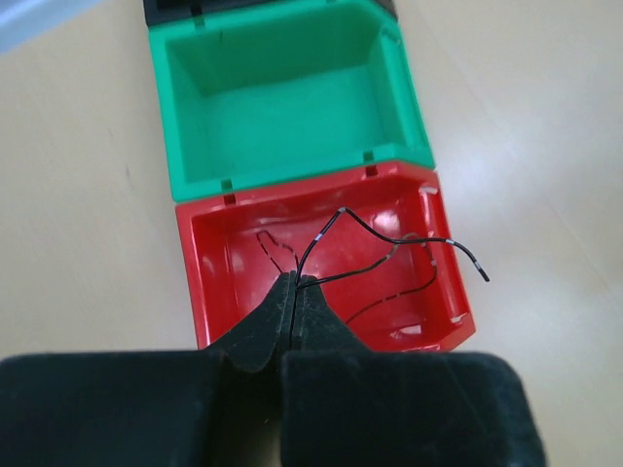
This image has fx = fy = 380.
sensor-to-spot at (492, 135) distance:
31.5 cm
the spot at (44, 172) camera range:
32.4 cm
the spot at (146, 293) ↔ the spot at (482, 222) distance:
27.9 cm
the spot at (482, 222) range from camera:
30.7 cm
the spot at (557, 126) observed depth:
31.4 cm
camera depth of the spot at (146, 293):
30.9 cm
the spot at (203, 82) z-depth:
30.3 cm
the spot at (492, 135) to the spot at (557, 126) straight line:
5.5 cm
